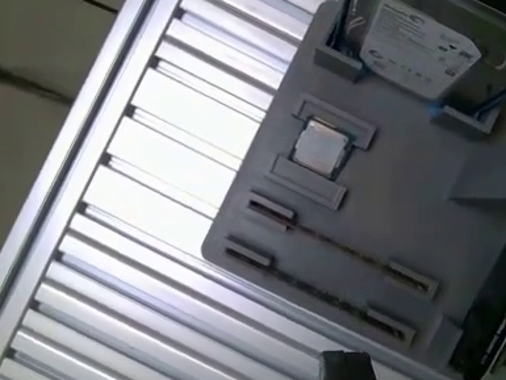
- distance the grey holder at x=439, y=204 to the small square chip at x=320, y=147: 4 in
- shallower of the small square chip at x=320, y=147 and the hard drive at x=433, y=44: the hard drive
